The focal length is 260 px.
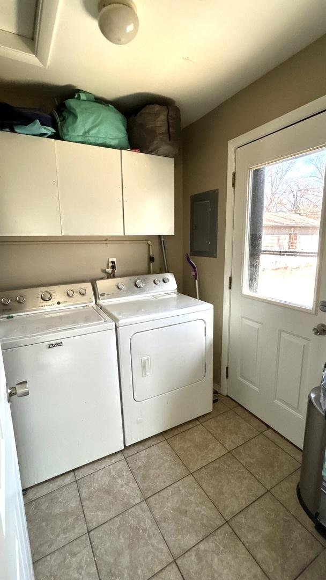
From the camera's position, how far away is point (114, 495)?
4.80ft

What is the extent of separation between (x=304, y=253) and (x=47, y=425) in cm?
179

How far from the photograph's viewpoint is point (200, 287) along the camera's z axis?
94.8 inches

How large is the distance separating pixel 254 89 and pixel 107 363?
1976 mm

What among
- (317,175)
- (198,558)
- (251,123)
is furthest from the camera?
(251,123)

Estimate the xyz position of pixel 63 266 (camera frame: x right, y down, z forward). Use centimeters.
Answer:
(-80, -19, 207)

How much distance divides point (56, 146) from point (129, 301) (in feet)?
3.77

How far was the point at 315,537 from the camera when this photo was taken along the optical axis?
123cm

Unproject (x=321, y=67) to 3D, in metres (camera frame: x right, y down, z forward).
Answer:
(0.82, -1.15, 1.34)

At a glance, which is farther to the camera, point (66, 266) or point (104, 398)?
point (66, 266)

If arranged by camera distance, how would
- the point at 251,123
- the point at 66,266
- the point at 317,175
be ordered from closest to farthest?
the point at 317,175 → the point at 251,123 → the point at 66,266

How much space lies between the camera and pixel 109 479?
156 cm

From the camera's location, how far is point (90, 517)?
53.0 inches

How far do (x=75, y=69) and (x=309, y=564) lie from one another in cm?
278

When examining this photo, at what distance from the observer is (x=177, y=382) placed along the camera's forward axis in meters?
1.85

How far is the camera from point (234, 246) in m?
1.98

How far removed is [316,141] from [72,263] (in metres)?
1.81

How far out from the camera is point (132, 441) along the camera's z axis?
5.79 feet

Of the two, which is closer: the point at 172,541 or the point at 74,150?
the point at 172,541

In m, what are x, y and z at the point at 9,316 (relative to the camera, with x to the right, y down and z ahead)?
(-0.99, 0.17, 1.68)

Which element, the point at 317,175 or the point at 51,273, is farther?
the point at 51,273

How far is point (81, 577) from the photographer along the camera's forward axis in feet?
3.64

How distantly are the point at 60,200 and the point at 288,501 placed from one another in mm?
2212
